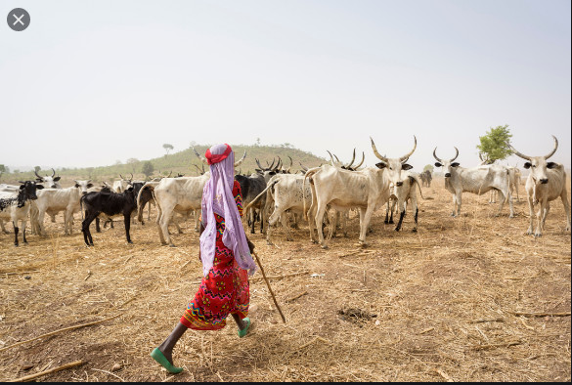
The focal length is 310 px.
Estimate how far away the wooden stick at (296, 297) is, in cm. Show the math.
Edge pixels: (285, 302), (307, 292)
Real size ~ 36.8 cm
Apparent size = sqrt((307 - 285)**2 + (302 - 292)**2) = 24 px
Distance = focal length * real size / apparent size = 310 * 36.8 / 24 = 475.3 cm
